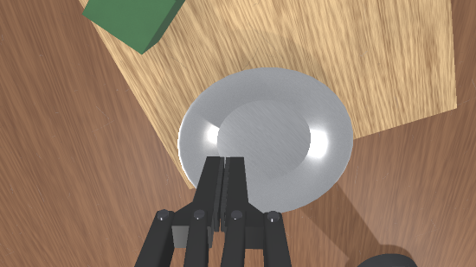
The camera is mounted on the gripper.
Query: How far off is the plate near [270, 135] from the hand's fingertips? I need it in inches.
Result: 5.1in
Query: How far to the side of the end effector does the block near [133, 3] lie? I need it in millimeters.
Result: 66mm left
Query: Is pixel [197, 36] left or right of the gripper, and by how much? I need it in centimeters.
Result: 3.1cm left
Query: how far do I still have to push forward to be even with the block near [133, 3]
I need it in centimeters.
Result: 6.3cm
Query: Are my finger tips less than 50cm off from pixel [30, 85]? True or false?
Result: true
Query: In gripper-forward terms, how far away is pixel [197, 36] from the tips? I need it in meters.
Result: 0.114m
